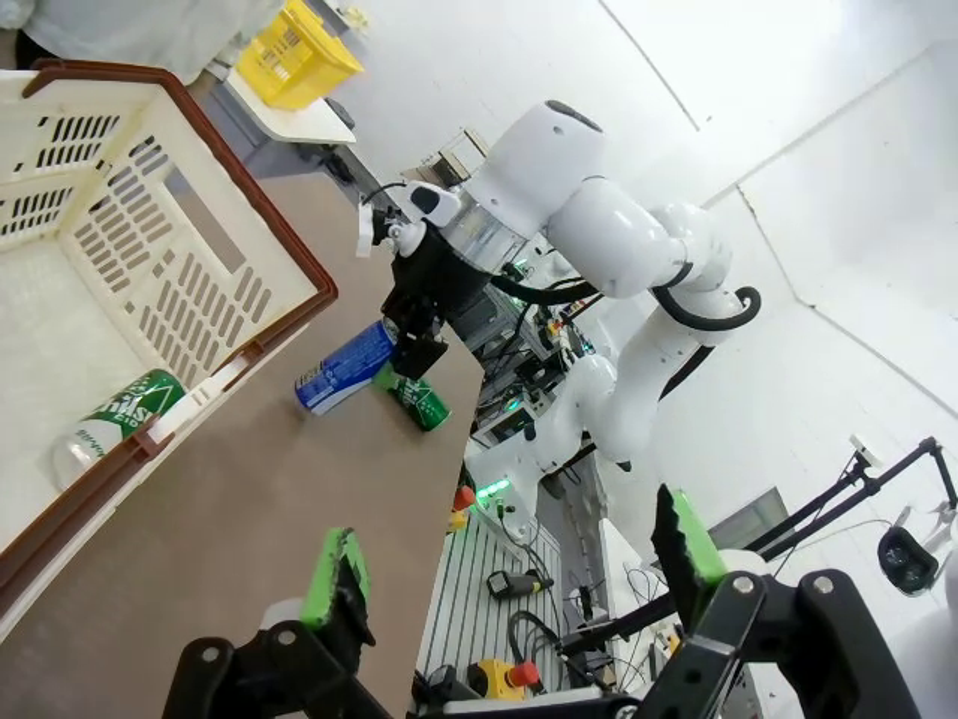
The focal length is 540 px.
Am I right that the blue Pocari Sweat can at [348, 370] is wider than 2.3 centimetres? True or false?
true
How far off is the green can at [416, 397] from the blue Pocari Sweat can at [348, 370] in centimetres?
25.7 centimetres
